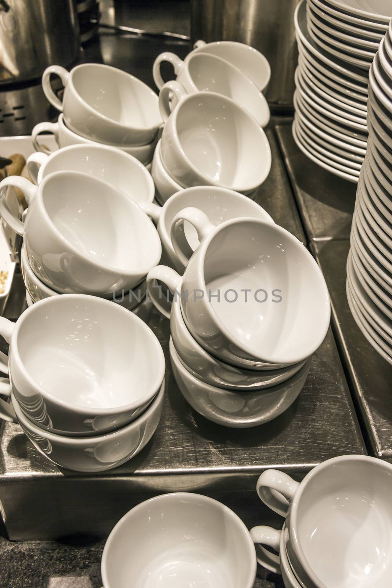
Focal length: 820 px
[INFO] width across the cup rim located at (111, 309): 10 cm.
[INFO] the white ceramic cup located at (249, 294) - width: 10 cm.
